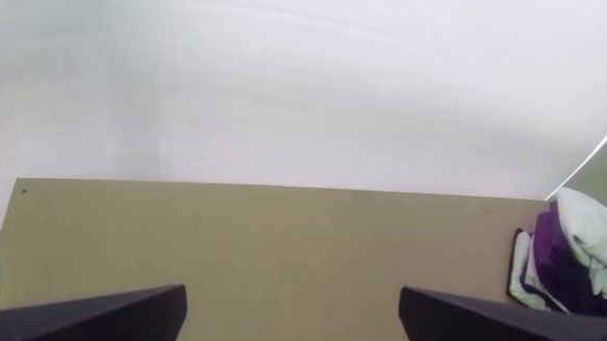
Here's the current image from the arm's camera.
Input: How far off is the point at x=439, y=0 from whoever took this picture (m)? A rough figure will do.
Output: 0.55 metres
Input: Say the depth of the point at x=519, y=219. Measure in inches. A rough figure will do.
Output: 30 inches
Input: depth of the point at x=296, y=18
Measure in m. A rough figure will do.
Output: 0.54 metres
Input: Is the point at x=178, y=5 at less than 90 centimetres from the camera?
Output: yes
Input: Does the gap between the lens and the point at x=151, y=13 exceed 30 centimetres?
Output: yes
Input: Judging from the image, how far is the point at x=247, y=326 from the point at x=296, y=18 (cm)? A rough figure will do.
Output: 46 centimetres
